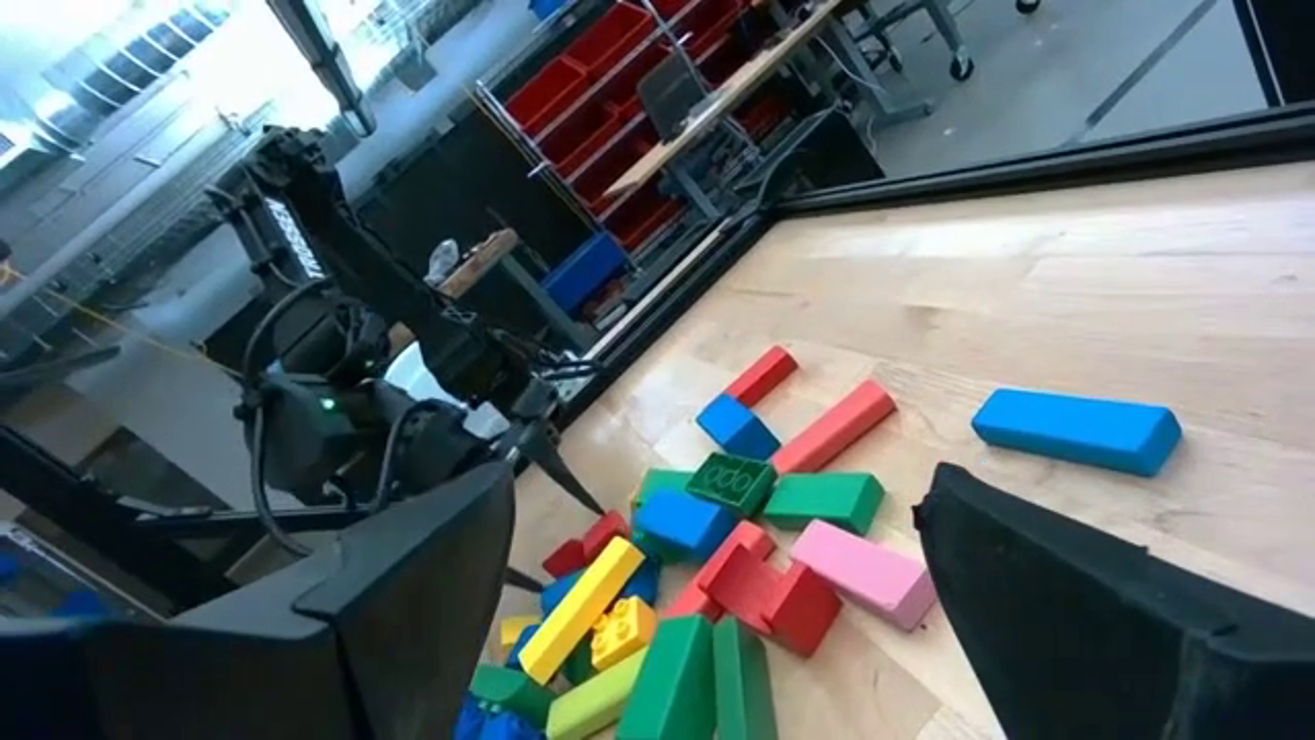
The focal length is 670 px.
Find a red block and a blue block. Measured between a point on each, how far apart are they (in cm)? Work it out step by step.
Red block: pixel (866, 408), depth ≈ 37.4 cm
Blue block: pixel (1116, 434), depth ≈ 24.9 cm
Difference in the image plane ≈ 5.7 cm
Depth difference = 37.4 − 24.9 = 12.5 cm
Distance = √(difference in the image plane² + depth difference²) = √(5.7² + 12.5²) = 13.7 cm
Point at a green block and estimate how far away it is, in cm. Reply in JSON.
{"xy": [833, 496], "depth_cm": 33.2}
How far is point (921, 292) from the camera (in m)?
0.450
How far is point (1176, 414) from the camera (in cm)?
25.6
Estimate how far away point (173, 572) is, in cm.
65.4
